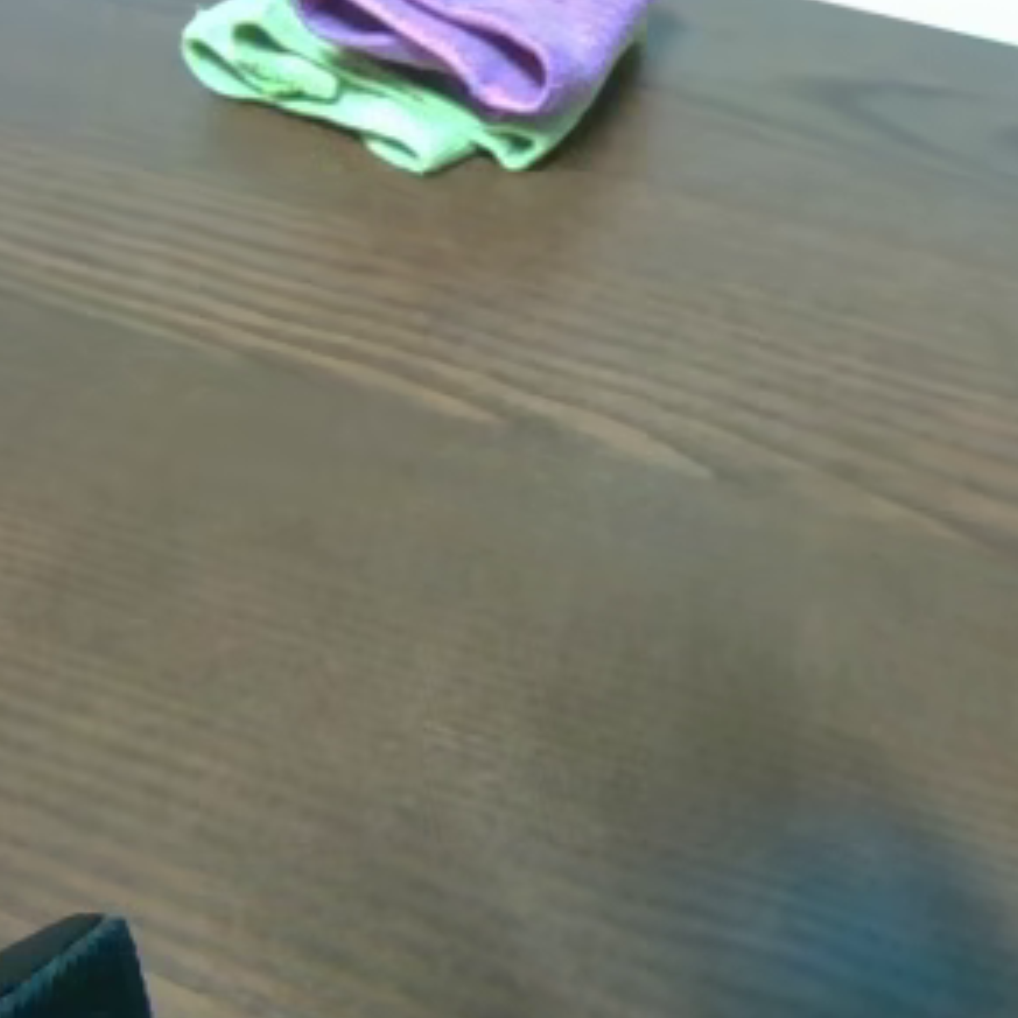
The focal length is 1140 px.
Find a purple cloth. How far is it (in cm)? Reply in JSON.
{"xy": [512, 19], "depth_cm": 37.2}
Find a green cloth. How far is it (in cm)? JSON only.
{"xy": [253, 54], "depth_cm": 39.5}
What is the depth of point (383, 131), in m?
0.389
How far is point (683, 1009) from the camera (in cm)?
21.8
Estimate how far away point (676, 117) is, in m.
0.450
